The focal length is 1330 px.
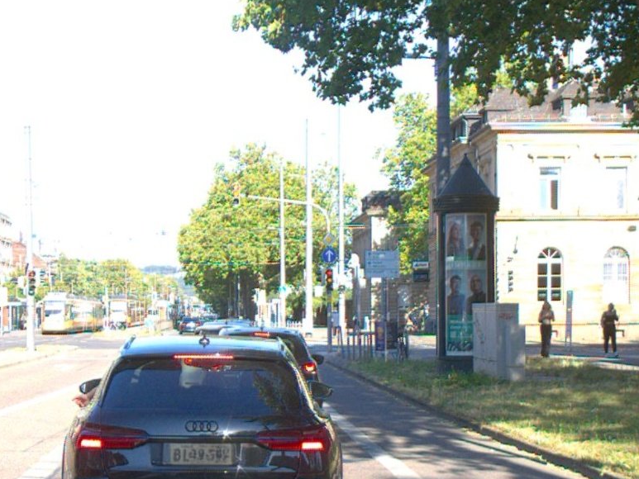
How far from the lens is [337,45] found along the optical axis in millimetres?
27504

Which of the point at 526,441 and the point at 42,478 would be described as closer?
the point at 42,478

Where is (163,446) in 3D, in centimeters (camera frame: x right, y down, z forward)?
(-92, 116, 773)

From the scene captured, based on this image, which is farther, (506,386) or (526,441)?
(506,386)

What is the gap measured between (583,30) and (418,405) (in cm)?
780

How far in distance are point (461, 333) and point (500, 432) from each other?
1508 cm

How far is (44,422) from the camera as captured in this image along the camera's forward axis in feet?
64.9

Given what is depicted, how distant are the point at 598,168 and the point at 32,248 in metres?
30.3

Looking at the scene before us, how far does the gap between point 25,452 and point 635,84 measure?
17.8 meters

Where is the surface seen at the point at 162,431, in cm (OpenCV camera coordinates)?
(-95, 111, 801)

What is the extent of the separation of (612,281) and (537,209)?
5.12m

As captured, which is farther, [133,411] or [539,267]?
[539,267]

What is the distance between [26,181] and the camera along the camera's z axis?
52898mm

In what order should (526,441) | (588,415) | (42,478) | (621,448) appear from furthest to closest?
(588,415) > (526,441) > (621,448) > (42,478)

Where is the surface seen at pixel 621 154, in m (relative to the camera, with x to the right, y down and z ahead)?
(15.10, -4.00, 68.53)

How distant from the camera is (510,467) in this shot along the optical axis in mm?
14800

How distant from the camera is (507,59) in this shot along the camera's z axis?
1037 inches

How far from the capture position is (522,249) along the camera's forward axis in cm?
6802

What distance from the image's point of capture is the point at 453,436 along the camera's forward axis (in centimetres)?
1900

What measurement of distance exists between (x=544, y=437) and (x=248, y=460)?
9.38 meters

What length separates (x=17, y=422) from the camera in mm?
19776

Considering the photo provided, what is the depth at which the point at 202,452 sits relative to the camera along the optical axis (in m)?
8.09

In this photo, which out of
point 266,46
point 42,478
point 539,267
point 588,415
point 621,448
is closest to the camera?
point 42,478
